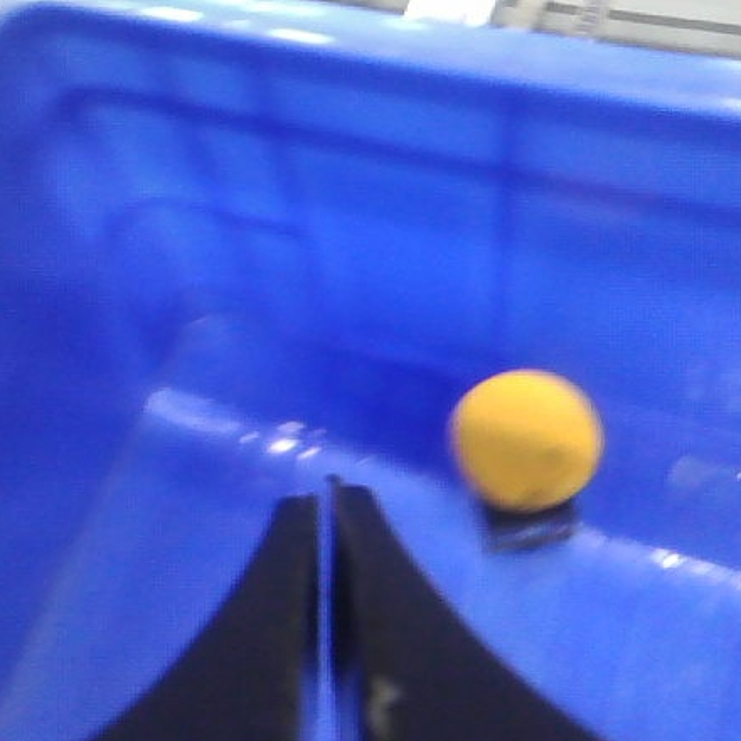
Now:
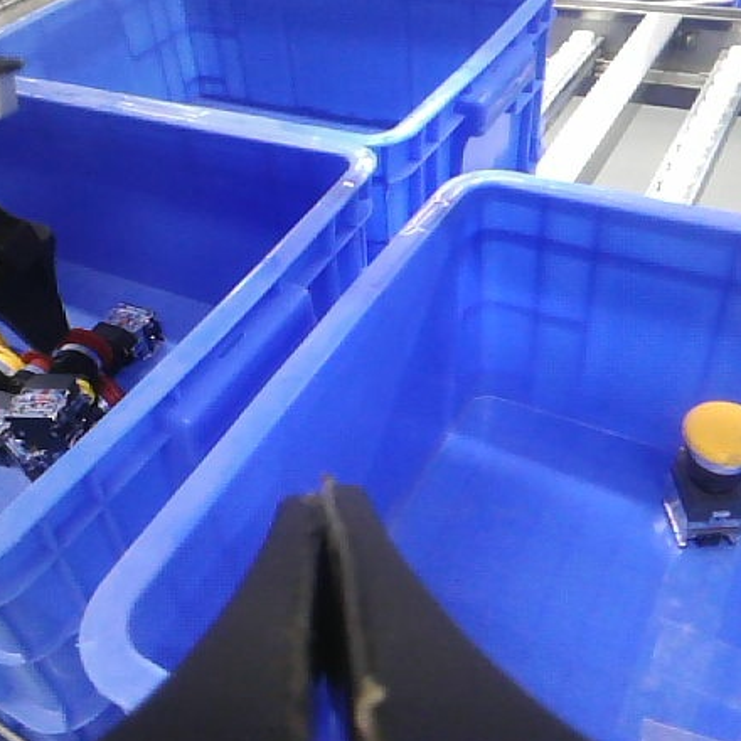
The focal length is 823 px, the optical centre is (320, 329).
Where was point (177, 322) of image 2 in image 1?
out of view
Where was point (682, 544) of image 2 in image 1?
[489, 552]
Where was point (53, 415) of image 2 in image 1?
out of view
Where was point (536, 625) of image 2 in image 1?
out of view
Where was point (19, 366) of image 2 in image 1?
out of view
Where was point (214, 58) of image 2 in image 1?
out of view
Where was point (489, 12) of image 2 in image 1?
out of view
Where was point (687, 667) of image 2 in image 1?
out of view
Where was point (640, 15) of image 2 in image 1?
out of view
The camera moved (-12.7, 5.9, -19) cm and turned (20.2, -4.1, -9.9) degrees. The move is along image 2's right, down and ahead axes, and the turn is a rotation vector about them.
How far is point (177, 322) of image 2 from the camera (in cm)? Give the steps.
Same point in image 1: out of view, so can't triangulate
Depth ≈ 57.2 cm
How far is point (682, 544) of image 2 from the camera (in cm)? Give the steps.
Same point in image 1: (489, 552)
Lens distortion: small
Corrected for the turn = (489, 552) rotated by (-20.2, 4.1, 9.9) degrees = (512, 960)
Disparity in y = 960 - 544 = 416 px
Pixels from centre = 960 - 329 = 631 px
Depth = (focal length * move down - pixels from centre * move ahead) / disparity = (823 * 5.9 - 631 * (-19)) / 416 = (4855.7 - (-11989)) / 416 = 16844.7 / 416 = 40.5 cm
